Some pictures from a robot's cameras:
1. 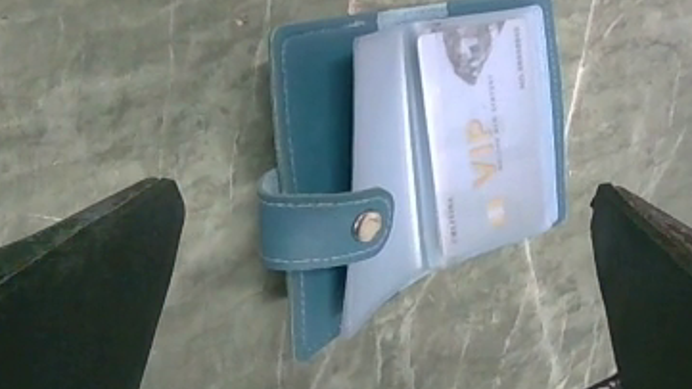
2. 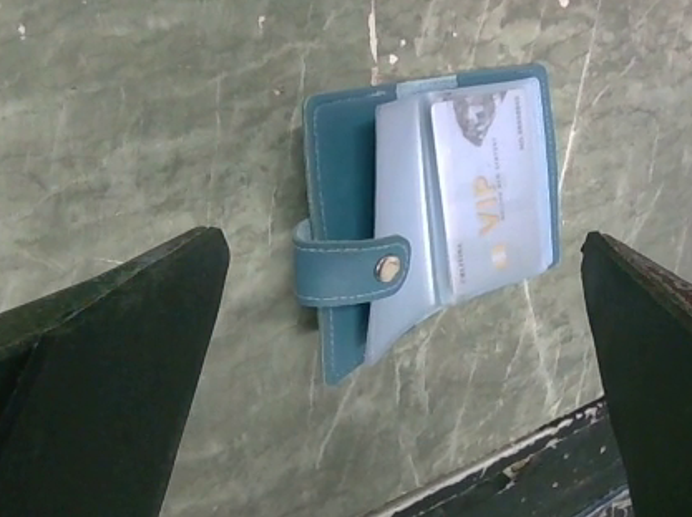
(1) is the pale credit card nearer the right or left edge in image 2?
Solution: right
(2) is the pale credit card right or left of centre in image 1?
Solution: right
